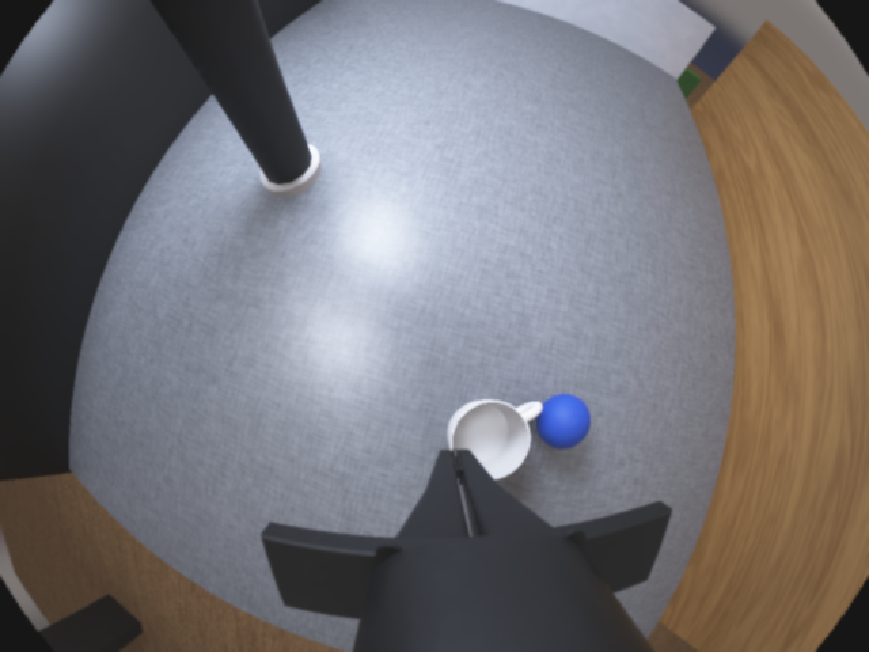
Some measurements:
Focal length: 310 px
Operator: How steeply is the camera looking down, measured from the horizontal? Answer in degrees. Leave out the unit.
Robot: 78
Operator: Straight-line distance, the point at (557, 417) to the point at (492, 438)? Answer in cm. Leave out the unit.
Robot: 7.6
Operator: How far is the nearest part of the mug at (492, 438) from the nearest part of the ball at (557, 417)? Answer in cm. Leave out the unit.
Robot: 0.5
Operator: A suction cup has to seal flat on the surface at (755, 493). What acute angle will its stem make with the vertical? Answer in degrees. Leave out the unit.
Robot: 90
